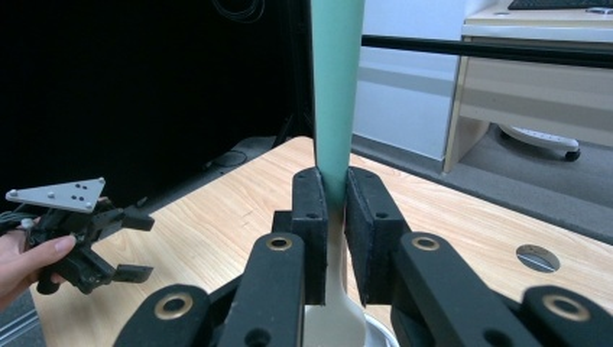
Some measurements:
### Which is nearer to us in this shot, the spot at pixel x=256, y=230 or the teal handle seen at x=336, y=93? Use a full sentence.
Depth-wise, of the spot at pixel x=256, y=230 and the teal handle seen at x=336, y=93, the nearer is the teal handle seen at x=336, y=93.

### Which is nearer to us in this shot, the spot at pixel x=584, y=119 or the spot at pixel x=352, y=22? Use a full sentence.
Depth-wise, of the spot at pixel x=584, y=119 and the spot at pixel x=352, y=22, the nearer is the spot at pixel x=352, y=22.

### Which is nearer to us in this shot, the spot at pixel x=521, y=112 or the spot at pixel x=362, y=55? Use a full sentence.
Depth-wise, of the spot at pixel x=521, y=112 and the spot at pixel x=362, y=55, the nearer is the spot at pixel x=521, y=112.

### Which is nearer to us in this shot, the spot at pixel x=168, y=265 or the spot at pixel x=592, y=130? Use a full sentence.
Depth-wise, of the spot at pixel x=168, y=265 and the spot at pixel x=592, y=130, the nearer is the spot at pixel x=168, y=265.

